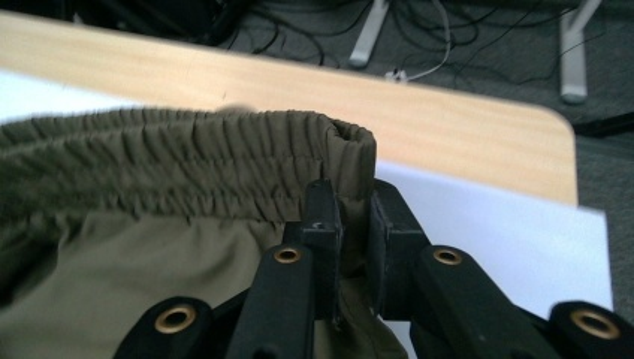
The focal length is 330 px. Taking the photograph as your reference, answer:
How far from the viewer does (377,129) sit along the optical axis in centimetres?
24.9

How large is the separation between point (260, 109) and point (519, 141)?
199 mm

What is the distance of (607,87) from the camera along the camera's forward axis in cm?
110.3

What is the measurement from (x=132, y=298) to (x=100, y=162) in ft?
0.260

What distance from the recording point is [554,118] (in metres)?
0.241

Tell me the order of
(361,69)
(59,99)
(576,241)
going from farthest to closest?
(361,69) > (59,99) > (576,241)

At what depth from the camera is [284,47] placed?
54.30 inches

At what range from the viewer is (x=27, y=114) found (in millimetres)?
263

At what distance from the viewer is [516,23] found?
1318 mm

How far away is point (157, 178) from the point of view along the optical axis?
18.5 centimetres

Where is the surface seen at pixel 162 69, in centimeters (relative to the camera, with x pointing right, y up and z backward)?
(-14.8, 10.7, -31.0)

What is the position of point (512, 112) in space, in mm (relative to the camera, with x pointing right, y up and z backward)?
(150, 52, -247)

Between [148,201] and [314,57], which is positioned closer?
[148,201]

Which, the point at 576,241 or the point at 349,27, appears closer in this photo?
the point at 576,241

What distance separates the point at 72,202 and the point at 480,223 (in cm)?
24.2

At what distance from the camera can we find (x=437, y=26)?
4.435 ft

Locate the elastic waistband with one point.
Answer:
(186, 145)

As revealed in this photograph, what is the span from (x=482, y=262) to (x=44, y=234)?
253 mm
